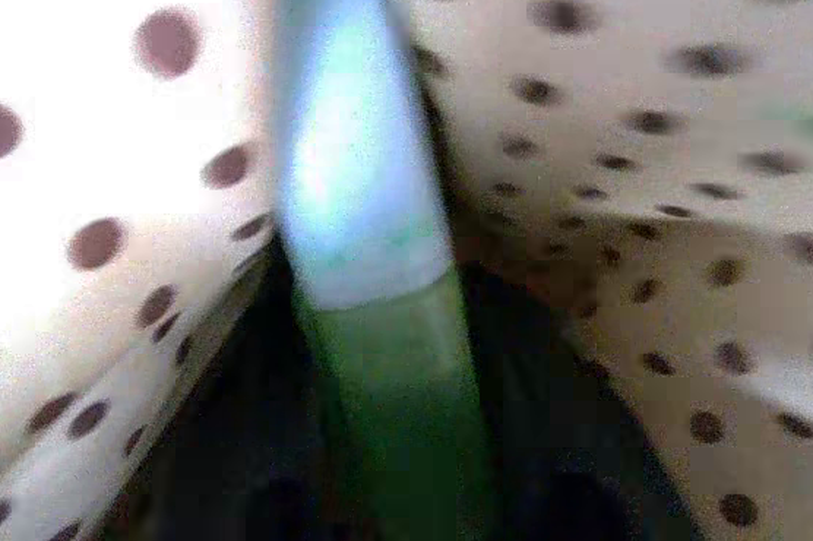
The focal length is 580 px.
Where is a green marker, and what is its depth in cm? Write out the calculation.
Pixel: (385, 370)
Edges: (283, 236), (444, 204)
Span in the image = √((444 − 283)² + (236 − 204)²) = 164 px
Physical span ≈ 1.7 cm
Distance from the camera = focal length × physical span / span in the image = 580 × 1.7 / 164 = 6.0 cm
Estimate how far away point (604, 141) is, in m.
0.06
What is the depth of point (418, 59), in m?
0.06
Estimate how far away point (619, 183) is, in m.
0.07
